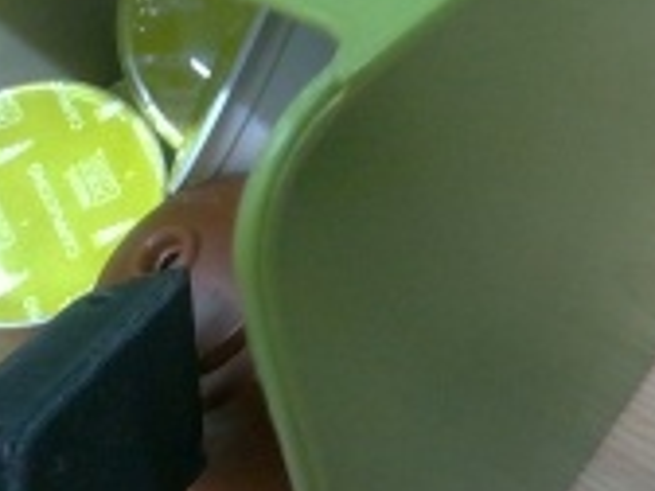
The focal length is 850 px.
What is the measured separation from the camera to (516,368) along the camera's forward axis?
0.370ft

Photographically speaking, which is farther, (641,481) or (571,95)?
(641,481)

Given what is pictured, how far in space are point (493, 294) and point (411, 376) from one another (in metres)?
0.015

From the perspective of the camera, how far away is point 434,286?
84 millimetres

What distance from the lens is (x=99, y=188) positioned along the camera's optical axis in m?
0.175

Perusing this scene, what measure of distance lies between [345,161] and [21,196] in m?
0.127

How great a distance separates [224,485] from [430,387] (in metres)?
0.031

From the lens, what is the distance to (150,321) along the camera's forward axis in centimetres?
8.2

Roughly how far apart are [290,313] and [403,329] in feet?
0.062

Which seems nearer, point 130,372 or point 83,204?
point 130,372

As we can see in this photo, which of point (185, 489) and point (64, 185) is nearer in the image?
point (185, 489)

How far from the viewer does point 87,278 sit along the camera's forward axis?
0.168 m

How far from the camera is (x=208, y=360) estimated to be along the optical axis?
0.332 ft

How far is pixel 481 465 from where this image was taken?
0.118 meters

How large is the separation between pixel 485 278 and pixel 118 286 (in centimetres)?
3.9

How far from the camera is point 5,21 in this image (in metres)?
0.184

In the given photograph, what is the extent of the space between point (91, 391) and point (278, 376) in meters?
0.015

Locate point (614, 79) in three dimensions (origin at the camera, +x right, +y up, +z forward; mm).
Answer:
(35, 20, 100)

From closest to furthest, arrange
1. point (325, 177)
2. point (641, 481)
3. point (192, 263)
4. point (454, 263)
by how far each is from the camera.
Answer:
point (325, 177)
point (454, 263)
point (192, 263)
point (641, 481)

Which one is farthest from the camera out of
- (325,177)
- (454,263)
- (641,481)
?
(641,481)

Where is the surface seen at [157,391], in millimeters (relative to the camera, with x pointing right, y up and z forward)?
(-16, -14, 84)

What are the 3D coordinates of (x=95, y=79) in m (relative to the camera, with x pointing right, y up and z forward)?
(-0.052, 0.038, 0.204)

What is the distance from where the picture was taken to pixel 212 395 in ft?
0.333
